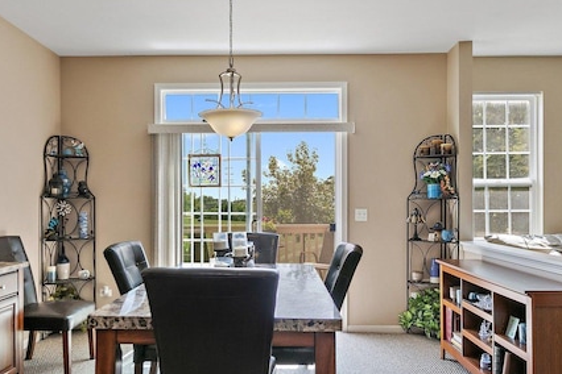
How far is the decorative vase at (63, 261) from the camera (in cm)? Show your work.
Opposite edges: (62, 243), (62, 279)
Physical size ≈ 34.2 cm
Size in the image = 279 − 243 = 36 px
Focal length ≈ 450 px
Distance = focal length × physical size / size in the image = 450 × 34.2 / 36 = 427.5 cm
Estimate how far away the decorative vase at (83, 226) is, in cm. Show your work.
Opposite edges: (82, 210), (83, 238)
Physical size ≈ 26.6 cm
Size in the image = √((83 − 82)² + (238 − 210)²) = 28 px
Distance = focal length × physical size / size in the image = 450 × 26.6 / 28 = 427.5 cm
